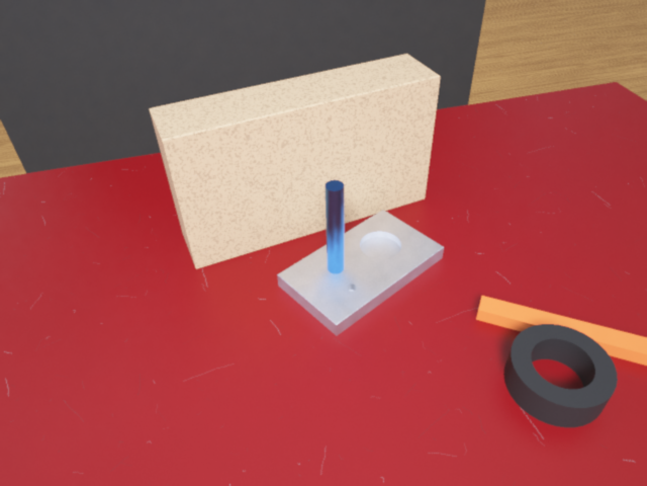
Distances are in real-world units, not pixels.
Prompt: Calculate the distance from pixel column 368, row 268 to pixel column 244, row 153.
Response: around 0.109m

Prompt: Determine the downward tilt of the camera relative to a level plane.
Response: around 42°

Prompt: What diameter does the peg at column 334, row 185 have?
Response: around 0.011m

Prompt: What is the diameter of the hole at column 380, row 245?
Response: around 0.029m

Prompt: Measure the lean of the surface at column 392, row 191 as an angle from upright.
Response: around 0°

